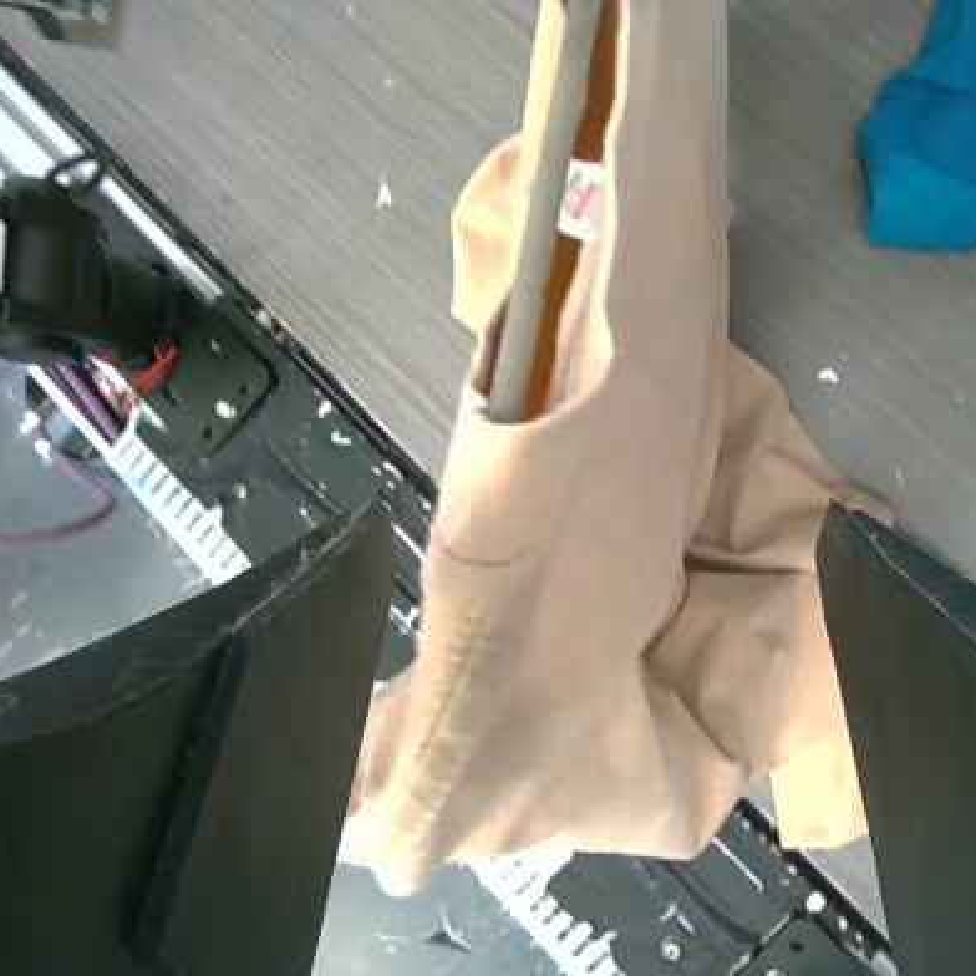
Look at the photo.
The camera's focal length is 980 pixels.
Query: my fingertips and the small white label at <583, 192>: how far apart?
A: 0.144 metres
B: 0.074 metres
Result: B
